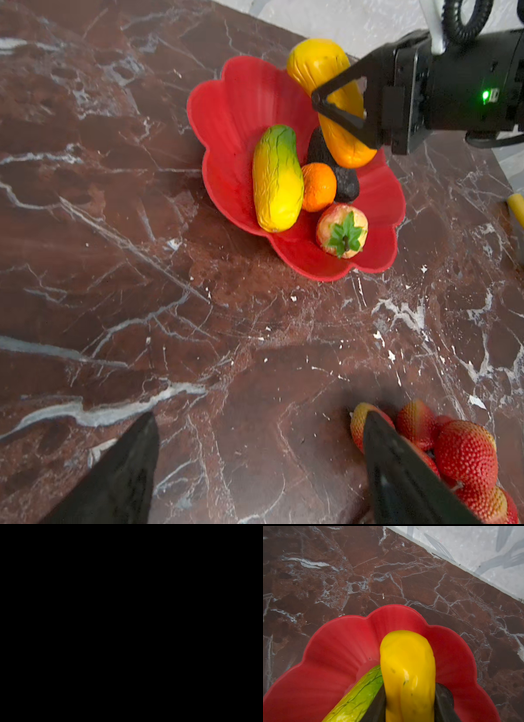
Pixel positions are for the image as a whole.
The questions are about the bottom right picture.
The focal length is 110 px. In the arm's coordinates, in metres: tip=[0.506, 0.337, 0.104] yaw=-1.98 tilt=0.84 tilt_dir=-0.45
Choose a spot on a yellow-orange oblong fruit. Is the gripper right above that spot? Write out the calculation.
Yellow-orange oblong fruit: at (407, 661)
Where the gripper would land: (407, 687)
Offset right in the picture ≈ -0.001 m
Offset up in the picture ≈ 0.018 m
Picture right, in the arm's axes = (cos(yaw), sin(yaw)) = (cos(-1.98), sin(-1.98)) = (-0.398, -0.917)
Picture up, in the arm's axes = (-sin(yaw), cos(yaw)) = (0.917, -0.398)
Move = offset right × picture right + offset up × picture up = -0.001 × (-0.398, -0.917) + 0.018 × (0.917, -0.398) = (0.017, -0.006) m
New position = tip + move = (0.506, 0.337) + (0.017, -0.006) = (0.523, 0.331) m
Length of the move = √(0.017² + (-0.006)²) = 0.018 m
Lined up (within 0.02 m)? 0.018 < 0.02, so yes
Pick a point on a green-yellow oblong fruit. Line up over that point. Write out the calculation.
Green-yellow oblong fruit: at (358, 699)
Where the gripper would land: (407, 687)
Offset right in the picture ≈ -0.055 m
Offset up in the picture ≈ -0.015 m
Picture right, in the arm's axes = (cos(yaw), sin(yaw)) = (cos(-1.98), sin(-1.98)) = (-0.398, -0.917)
Picture up, in the arm's axes = (-sin(yaw), cos(yaw)) = (0.917, -0.398)
Move = offset right × picture right + offset up × picture up = -0.055 × (-0.398, -0.917) + (-0.015) × (0.917, -0.398) = (0.008, 0.056) m
New position = tip + move = (0.506, 0.337) + (0.008, 0.056) = (0.514, 0.393) m
Length of the move = √(0.008² + 0.056²) = 0.057 m
Lined up to begin with (within 0.02 m)? 0.057 ≥ 0.02, so no
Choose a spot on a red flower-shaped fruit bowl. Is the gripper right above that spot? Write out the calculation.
Red flower-shaped fruit bowl: at (332, 653)
Where the gripper would land: (407, 687)
Offset right in the picture ≈ -0.102 m
Offset up in the picture ≈ 0.036 m
Picture right, in the arm's axes = (cos(yaw), sin(yaw)) = (cos(-1.98), sin(-1.98)) = (-0.398, -0.917)
Picture up, in the arm's axes = (-sin(yaw), cos(yaw)) = (0.917, -0.398)
Move = offset right × picture right + offset up × picture up = -0.102 × (-0.398, -0.917) + 0.036 × (0.917, -0.398) = (0.074, 0.079) m
New position = tip + move = (0.506, 0.337) + (0.074, 0.079) = (0.580, 0.416) m
Length of the move = √(0.074² + 0.079²) = 0.108 m
Lined up (within 0.02 m)? 0.108 ≥ 0.02, so no
